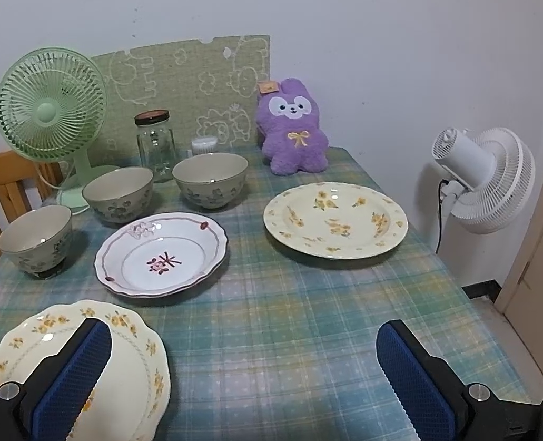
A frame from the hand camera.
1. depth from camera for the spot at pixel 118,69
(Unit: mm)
618 millimetres
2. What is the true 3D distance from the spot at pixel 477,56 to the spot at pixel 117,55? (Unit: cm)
93.9 centimetres
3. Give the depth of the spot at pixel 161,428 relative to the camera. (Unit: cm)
22.3 centimetres
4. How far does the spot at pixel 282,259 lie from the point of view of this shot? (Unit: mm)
421 millimetres
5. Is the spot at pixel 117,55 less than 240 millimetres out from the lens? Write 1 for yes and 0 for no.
0
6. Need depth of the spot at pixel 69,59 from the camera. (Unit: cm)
40.8 centimetres
